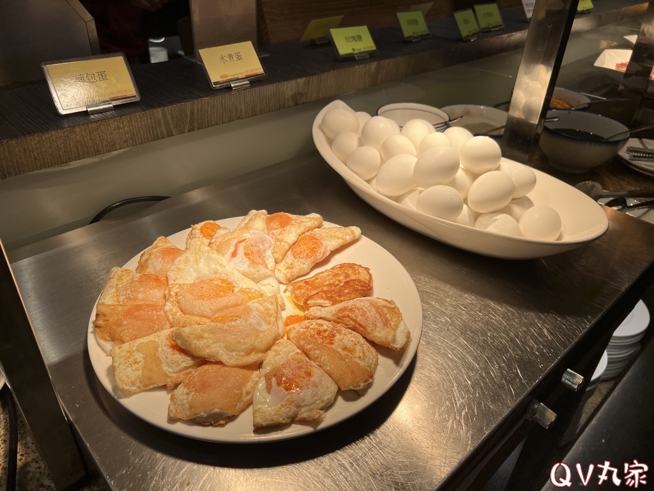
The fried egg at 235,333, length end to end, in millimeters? 88
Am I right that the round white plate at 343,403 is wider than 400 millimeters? no
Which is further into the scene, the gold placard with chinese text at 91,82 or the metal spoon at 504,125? metal spoon
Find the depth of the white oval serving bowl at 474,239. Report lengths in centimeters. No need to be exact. 67
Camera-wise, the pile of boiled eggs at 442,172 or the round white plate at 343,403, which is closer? round white plate
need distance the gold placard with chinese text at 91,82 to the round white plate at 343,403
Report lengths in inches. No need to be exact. 17
